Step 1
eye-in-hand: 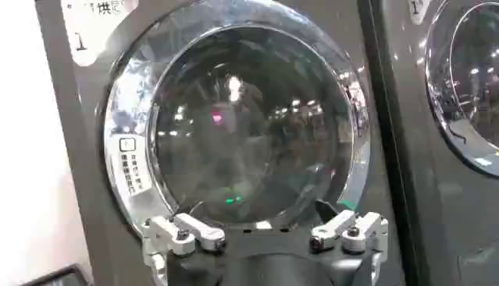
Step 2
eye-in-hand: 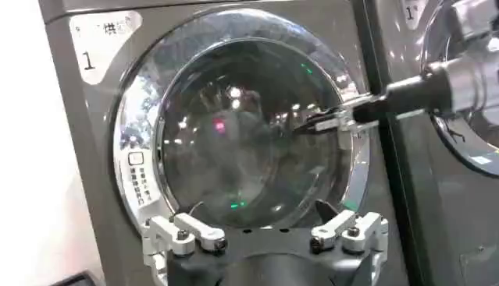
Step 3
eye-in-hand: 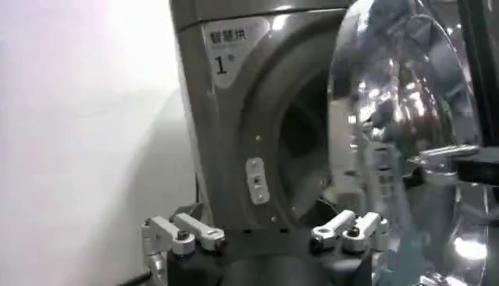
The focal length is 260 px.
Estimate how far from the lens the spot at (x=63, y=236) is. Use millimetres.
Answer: 1014 mm
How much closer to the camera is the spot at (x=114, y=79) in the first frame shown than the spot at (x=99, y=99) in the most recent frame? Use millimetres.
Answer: 663 mm
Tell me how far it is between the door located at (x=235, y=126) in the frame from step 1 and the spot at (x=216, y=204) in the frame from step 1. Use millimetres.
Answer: 173 mm
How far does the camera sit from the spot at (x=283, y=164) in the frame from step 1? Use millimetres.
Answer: 586 mm
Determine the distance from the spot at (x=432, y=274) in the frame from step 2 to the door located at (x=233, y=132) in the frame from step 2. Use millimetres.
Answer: 642 mm
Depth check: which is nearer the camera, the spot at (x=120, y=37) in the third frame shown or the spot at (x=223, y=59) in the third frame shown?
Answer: The spot at (x=223, y=59) in the third frame shown
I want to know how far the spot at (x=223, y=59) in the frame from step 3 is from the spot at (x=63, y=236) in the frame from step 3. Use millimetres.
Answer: 1035 mm
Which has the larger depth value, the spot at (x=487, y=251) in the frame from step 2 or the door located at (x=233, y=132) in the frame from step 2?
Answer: The spot at (x=487, y=251) in the frame from step 2
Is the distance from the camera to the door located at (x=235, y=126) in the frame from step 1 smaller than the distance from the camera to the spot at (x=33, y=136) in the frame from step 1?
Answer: Yes
